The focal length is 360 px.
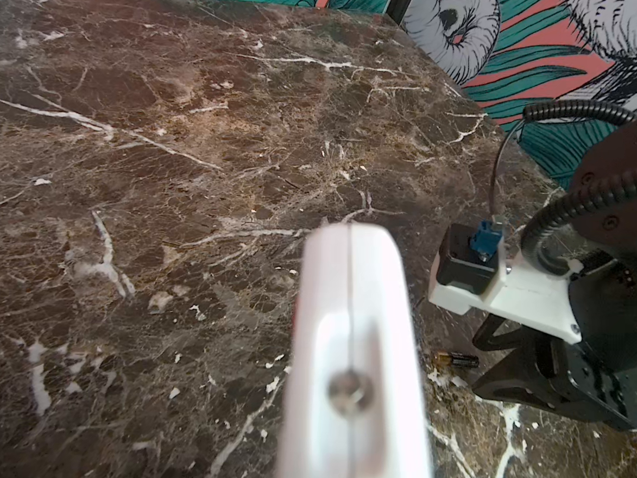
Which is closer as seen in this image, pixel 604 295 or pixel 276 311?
pixel 604 295

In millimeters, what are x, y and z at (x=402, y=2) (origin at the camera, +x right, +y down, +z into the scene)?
(182, -475, 760)

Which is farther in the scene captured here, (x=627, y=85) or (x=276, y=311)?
(x=627, y=85)

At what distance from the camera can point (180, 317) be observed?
0.262m

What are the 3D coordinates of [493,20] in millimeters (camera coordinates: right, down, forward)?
(331, -385, 649)

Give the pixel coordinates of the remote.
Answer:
(351, 367)

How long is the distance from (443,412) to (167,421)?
19.8 centimetres

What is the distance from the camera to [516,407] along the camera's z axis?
308 mm

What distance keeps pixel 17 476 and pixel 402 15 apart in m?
0.880

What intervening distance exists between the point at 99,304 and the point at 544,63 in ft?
2.380

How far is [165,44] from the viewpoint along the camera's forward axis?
426 millimetres

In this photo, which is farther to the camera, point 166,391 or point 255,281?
point 255,281

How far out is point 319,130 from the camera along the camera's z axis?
433mm

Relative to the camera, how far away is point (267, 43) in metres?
0.503

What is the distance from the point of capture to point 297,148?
15.87 inches

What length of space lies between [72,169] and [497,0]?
0.715 metres

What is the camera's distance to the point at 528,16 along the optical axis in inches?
23.77

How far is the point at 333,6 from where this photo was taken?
0.700 m
